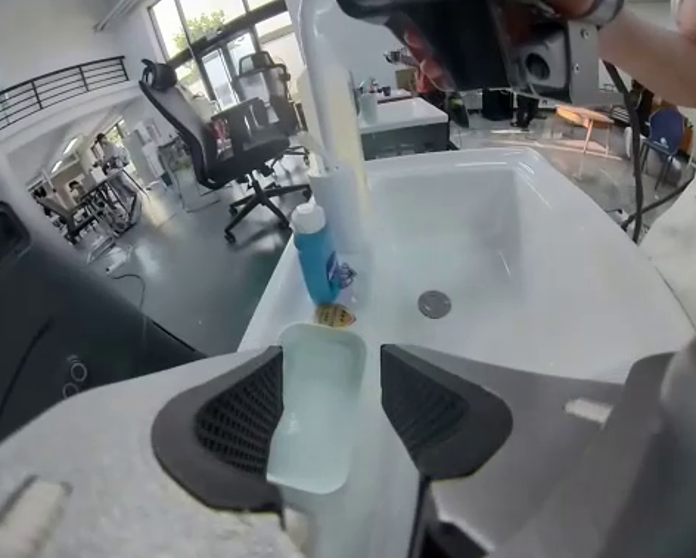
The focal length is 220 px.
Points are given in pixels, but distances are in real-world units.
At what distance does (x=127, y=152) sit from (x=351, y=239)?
5.462 m

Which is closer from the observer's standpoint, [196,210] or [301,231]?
[301,231]

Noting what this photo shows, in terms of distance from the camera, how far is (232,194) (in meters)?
1.855

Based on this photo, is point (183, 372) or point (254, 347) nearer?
point (183, 372)

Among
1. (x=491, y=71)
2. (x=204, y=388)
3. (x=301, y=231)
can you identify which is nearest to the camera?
(x=204, y=388)

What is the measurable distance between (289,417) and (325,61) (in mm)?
349

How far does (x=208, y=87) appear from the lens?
3104 mm

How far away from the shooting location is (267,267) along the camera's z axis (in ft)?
3.699

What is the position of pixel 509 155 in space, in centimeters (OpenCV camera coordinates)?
(33.8, -23.6, 36.1)

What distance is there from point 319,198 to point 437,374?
21.2 centimetres

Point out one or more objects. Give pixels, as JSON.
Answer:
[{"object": "white sink", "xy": [546, 238]}]

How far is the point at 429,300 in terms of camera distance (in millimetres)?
404

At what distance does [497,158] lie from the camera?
1.212 ft

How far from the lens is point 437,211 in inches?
17.29

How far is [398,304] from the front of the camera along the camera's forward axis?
0.412 m

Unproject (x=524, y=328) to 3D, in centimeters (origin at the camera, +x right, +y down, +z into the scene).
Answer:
(29.6, 9.2, 33.0)

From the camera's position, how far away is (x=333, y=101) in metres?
0.208

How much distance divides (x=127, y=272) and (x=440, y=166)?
2374 mm
